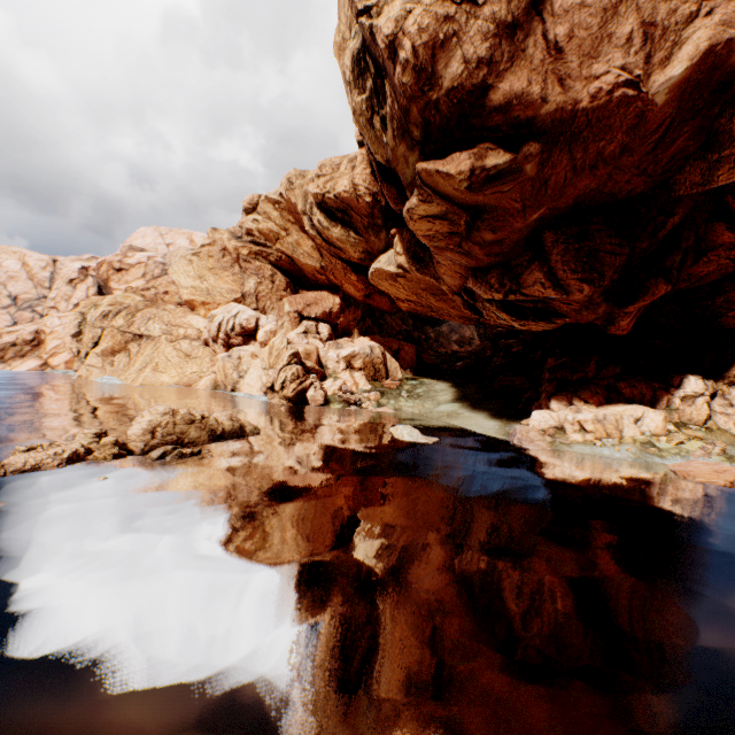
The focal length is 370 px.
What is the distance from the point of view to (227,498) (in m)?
16.6

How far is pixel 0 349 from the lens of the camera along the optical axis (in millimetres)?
65875

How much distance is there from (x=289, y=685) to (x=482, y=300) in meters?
32.7

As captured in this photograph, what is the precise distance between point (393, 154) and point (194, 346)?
163ft

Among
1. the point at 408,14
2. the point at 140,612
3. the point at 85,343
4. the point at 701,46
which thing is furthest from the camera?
the point at 85,343

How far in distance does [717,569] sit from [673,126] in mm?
22562

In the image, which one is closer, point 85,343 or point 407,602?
point 407,602

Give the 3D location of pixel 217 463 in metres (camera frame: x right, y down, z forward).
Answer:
(-8.74, 5.59, 21.42)

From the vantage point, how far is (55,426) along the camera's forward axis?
27641 millimetres

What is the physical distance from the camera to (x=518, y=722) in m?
7.14

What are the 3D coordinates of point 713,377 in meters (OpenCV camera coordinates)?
(32.12, 0.91, 34.09)

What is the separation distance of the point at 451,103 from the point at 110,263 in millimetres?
84323

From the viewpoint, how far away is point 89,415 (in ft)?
106

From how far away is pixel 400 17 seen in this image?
20.6 m

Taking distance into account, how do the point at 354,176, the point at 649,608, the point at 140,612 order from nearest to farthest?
1. the point at 140,612
2. the point at 649,608
3. the point at 354,176

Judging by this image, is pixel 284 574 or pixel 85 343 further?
pixel 85 343

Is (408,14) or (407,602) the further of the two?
(408,14)

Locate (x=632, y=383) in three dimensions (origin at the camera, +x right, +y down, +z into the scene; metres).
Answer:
(24.40, 1.43, 33.88)

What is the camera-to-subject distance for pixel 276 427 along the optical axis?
3172cm

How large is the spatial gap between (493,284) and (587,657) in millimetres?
27574

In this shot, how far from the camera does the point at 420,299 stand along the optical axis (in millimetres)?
47250

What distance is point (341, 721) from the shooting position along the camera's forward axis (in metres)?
6.94

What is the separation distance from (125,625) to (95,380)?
60.3 meters
